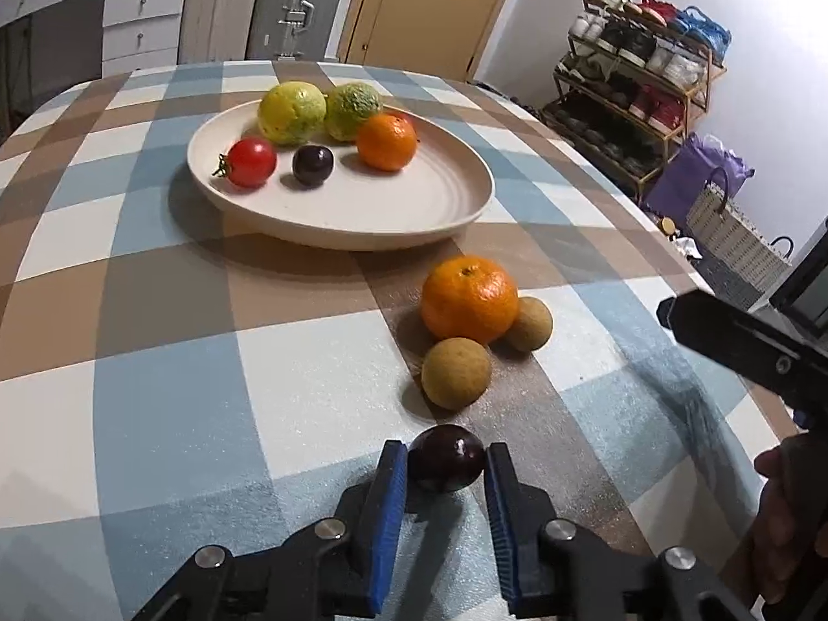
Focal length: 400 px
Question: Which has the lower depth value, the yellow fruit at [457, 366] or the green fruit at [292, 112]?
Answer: The yellow fruit, it seems.

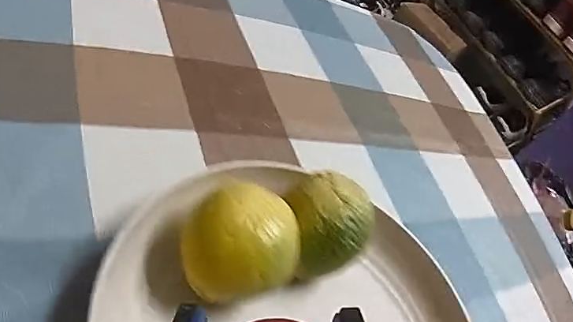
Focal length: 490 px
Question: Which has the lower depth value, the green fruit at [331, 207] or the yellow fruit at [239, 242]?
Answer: The yellow fruit, it seems.

